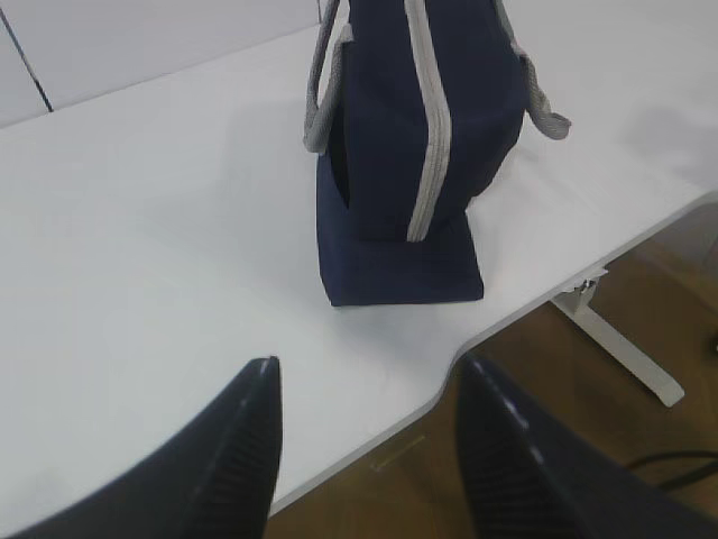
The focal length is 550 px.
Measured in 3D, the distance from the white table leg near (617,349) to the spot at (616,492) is 1285 mm.
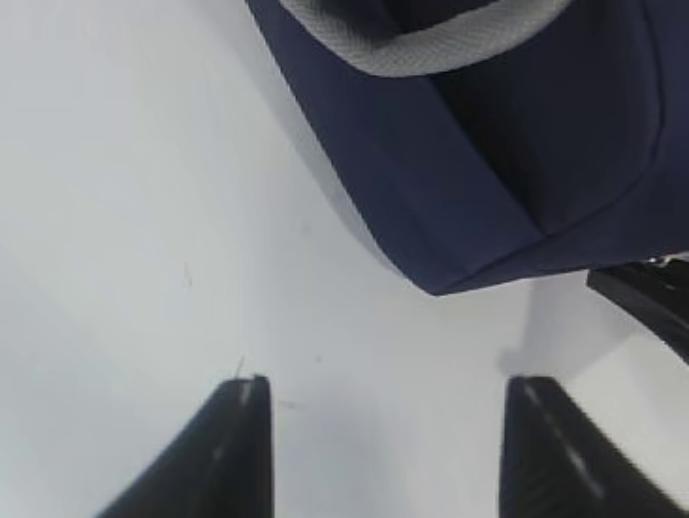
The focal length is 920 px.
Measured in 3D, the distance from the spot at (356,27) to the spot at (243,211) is 145 mm.
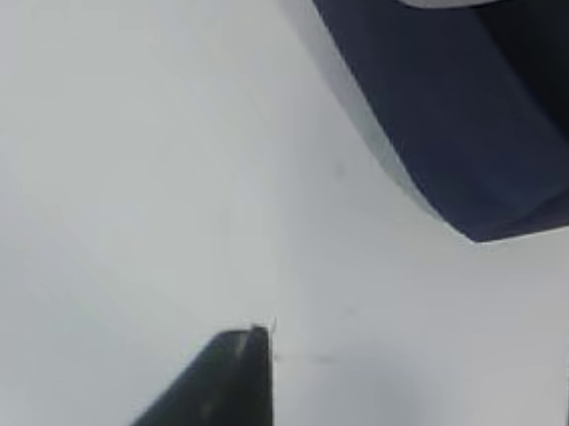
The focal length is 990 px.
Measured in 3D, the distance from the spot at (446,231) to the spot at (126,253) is 117 mm.
